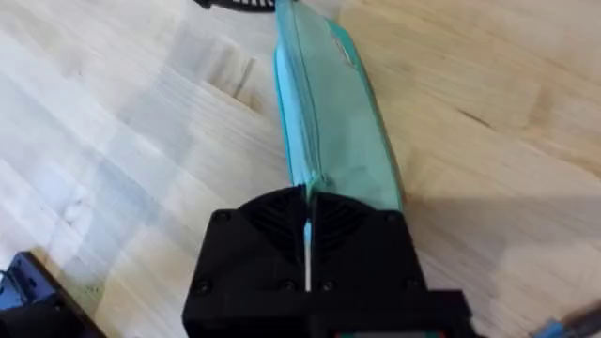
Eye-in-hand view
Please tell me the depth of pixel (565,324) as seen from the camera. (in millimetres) 244mm
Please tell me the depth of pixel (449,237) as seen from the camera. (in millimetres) 278mm
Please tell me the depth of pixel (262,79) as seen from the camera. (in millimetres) 350mm
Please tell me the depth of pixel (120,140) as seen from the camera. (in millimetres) 396mm
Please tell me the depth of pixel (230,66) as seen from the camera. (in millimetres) 364mm
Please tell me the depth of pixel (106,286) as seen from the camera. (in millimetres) 375mm
